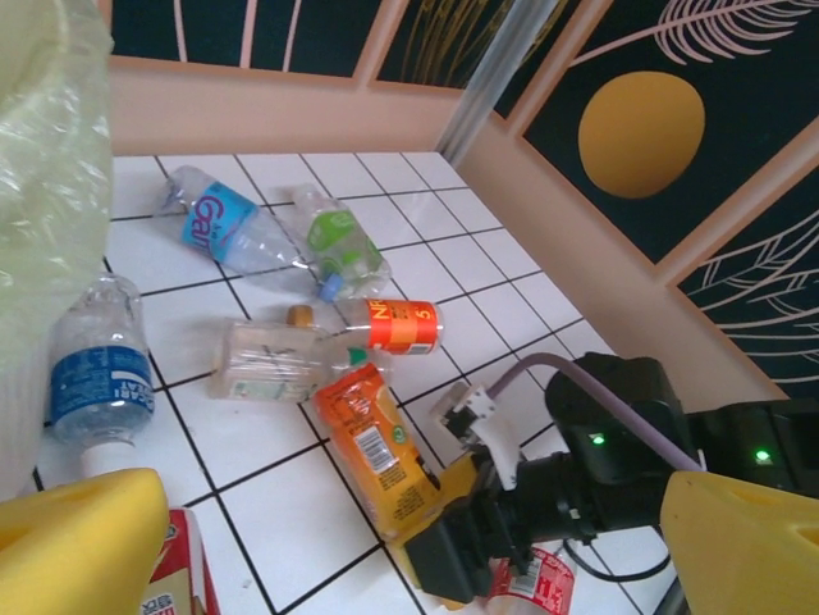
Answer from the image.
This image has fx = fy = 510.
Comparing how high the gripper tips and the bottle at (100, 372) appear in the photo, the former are lower.
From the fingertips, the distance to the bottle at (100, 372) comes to 32.7 cm.
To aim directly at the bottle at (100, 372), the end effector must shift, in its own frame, down.
